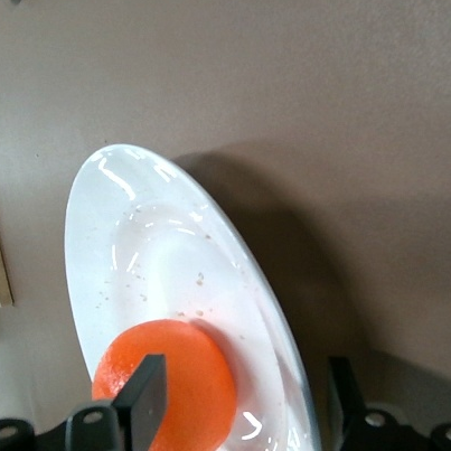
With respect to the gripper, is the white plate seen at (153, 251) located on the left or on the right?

left

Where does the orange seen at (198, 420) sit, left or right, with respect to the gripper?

left

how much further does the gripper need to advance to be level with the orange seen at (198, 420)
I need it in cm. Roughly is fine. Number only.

3

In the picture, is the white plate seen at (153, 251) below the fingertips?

no

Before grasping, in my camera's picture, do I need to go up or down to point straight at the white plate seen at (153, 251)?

up

